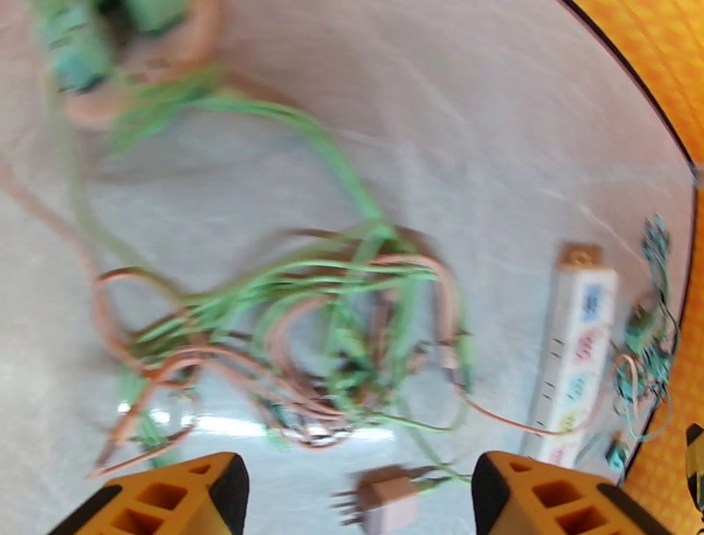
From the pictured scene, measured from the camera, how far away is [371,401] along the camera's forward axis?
245 mm

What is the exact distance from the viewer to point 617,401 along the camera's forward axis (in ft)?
1.345

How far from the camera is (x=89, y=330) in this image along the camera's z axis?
0.562ft

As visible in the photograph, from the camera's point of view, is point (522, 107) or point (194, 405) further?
point (522, 107)

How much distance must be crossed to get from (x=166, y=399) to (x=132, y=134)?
0.156 m

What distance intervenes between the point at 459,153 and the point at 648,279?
380 mm

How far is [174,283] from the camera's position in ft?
0.617

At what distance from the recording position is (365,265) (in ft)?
0.743

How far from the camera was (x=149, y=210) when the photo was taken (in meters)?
0.176

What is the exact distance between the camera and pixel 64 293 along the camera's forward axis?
0.162 m

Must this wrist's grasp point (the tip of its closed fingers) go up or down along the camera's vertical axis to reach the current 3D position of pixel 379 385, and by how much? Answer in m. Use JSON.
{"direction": "down", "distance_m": 0.020}

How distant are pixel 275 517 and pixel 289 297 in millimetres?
175

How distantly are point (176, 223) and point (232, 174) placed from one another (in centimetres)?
4.1

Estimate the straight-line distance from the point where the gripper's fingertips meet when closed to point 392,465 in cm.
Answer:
20.0

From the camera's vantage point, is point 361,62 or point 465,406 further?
point 465,406

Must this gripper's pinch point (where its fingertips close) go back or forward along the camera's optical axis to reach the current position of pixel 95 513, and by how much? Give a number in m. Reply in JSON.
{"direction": "back", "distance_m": 0.042}

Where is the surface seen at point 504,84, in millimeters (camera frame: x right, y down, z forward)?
(121, -160, 245)

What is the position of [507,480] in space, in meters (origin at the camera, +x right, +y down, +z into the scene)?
(0.035, 0.045, 0.070)

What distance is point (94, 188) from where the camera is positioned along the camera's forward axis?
0.161 m

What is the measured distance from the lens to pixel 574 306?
273 mm

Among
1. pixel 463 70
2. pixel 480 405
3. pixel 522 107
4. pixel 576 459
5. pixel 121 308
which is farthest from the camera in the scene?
pixel 576 459

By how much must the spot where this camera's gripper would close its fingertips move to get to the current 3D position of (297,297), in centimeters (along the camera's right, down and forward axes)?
(-3.5, -4.0, 12.5)

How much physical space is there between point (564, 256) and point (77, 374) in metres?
0.393

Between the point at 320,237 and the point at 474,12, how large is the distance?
0.227 m

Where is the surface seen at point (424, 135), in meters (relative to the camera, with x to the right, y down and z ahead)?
(0.047, -0.097, 0.228)

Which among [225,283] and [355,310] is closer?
[225,283]

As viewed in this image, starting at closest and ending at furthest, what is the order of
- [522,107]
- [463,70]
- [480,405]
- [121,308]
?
1. [121,308]
2. [463,70]
3. [522,107]
4. [480,405]
